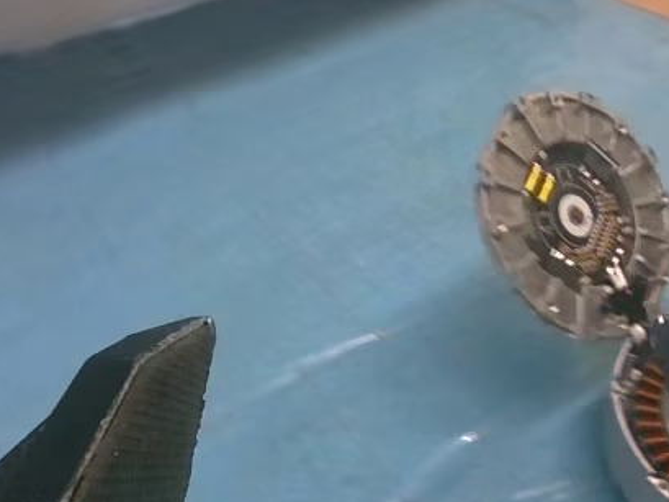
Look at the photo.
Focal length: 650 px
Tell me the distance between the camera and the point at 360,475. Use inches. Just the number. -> 8.9
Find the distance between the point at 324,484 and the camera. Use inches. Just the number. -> 8.8
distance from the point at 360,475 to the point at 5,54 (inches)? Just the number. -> 17.4
